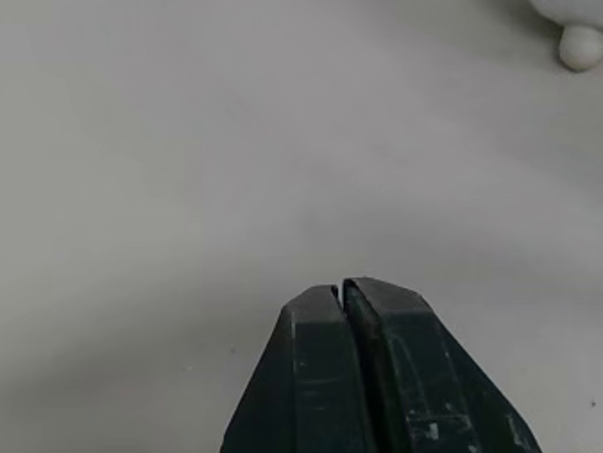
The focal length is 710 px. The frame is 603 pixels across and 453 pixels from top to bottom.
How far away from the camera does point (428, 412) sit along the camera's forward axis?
0.07 meters

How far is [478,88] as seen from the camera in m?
0.21

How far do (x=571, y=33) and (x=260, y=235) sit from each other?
107 millimetres

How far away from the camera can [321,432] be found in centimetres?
6.6

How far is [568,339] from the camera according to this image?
0.15m

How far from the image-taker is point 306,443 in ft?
0.21

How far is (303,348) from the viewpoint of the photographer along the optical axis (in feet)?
0.25

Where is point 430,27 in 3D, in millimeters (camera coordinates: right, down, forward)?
(41, -63, 225)

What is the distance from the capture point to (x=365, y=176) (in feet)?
0.62

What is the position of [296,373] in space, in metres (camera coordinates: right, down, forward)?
(-0.001, 0.015, 0.073)

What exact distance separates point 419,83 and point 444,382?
0.15 metres

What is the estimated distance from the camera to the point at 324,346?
7.7 cm

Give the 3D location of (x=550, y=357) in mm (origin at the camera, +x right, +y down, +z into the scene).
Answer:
(52, 28, 150)

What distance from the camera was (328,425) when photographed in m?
0.07
